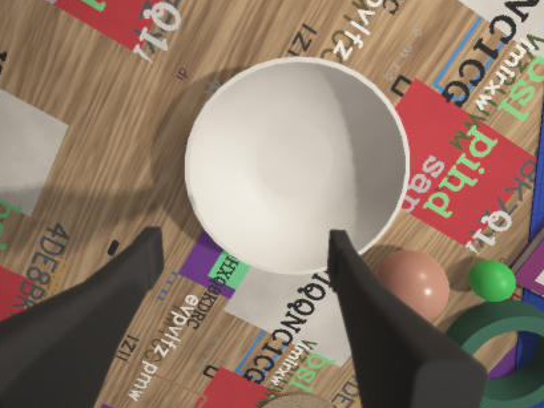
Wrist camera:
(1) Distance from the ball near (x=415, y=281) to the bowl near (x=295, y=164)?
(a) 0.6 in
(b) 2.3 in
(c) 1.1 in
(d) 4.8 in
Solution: d
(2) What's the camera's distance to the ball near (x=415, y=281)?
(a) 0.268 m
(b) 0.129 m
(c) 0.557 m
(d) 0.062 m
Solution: a
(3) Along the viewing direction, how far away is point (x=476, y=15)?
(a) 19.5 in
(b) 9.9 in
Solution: b
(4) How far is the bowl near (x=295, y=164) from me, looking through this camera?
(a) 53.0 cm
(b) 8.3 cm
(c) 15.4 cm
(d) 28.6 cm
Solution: d
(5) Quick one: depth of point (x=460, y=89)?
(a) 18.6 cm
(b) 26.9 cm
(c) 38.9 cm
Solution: b
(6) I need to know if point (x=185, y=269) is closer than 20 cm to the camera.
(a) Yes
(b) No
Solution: b
